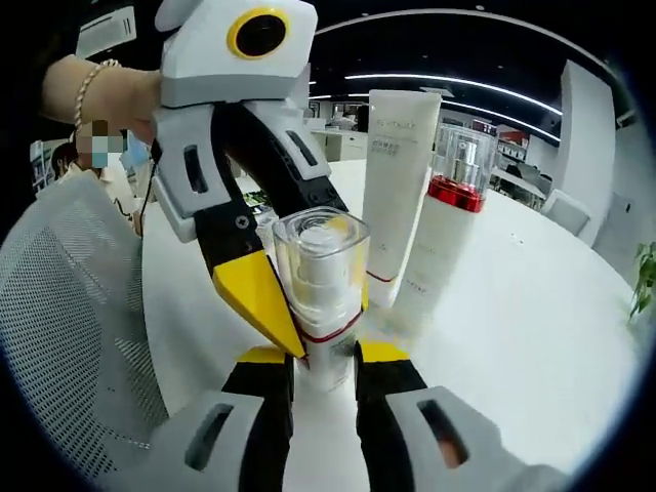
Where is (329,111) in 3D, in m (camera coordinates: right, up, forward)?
(0.123, 3.581, 4.913)

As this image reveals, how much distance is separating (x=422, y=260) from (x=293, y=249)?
0.107 metres

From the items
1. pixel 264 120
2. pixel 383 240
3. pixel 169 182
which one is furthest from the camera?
pixel 383 240

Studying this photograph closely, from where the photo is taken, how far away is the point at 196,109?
74 mm

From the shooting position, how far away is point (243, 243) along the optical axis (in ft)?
0.248

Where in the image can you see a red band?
[327,333]

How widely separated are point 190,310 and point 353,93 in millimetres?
6066

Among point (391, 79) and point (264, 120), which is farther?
point (391, 79)

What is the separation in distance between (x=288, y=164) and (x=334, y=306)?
0.230 ft

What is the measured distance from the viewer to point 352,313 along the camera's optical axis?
0.277ft

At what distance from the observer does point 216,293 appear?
20.6 cm

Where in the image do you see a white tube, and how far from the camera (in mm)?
[396,175], 146 mm

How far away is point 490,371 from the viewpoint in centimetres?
12.8

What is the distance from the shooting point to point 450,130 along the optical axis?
0.106 meters

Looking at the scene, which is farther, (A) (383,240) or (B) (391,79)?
(B) (391,79)

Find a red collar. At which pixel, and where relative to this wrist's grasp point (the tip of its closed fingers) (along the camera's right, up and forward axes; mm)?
(450, 200), offset (64, 83, -15)

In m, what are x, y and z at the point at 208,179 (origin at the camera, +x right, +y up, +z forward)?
(-0.046, 0.027, 0.075)

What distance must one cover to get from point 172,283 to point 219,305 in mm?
81

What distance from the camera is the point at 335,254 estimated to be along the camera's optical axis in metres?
0.068

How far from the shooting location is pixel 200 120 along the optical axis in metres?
0.076
